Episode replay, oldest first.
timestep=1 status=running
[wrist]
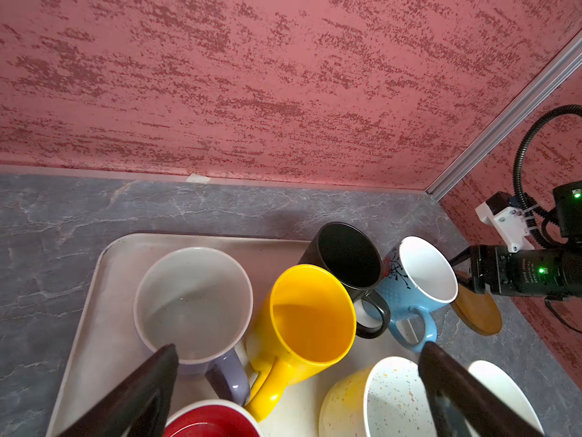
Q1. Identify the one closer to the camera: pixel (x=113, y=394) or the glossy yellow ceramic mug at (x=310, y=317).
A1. pixel (x=113, y=394)

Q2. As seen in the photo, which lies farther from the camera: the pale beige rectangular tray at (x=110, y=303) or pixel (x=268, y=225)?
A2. pixel (x=268, y=225)

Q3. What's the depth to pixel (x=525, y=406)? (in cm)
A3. about 22.5 centimeters

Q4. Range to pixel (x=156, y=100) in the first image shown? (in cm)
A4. about 30.6 centimeters

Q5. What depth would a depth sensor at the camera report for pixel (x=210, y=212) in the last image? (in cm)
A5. about 35.8 centimeters

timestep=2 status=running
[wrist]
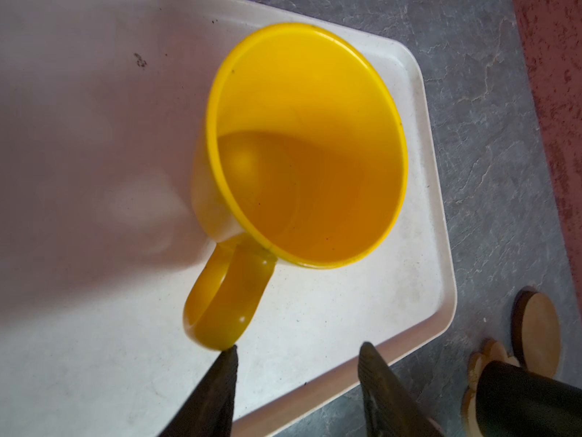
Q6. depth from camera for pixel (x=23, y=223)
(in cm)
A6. about 12.5 centimeters

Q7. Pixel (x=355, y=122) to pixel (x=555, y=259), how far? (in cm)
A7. about 49.1 centimeters

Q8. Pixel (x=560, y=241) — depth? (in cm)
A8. about 39.7 centimeters

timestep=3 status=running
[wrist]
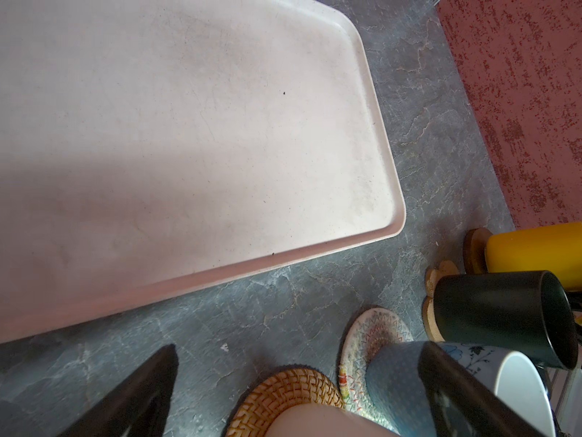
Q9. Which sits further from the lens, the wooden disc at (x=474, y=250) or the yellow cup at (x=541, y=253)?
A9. the wooden disc

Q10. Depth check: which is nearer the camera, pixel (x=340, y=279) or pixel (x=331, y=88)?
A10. pixel (x=340, y=279)

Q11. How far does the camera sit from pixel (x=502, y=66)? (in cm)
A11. about 48.2 centimeters

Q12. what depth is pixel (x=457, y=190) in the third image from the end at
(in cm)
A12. about 65.1 centimeters

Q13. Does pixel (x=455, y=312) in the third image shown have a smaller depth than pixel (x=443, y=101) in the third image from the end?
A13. yes

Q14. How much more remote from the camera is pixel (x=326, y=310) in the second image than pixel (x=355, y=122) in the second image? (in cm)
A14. about 8.0 centimeters

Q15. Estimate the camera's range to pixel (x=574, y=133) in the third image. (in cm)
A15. about 42.2 centimeters

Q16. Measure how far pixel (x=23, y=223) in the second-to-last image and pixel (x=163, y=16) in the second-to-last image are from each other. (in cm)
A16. about 13.7 centimeters

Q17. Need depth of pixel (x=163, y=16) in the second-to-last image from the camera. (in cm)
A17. about 16.0 centimeters

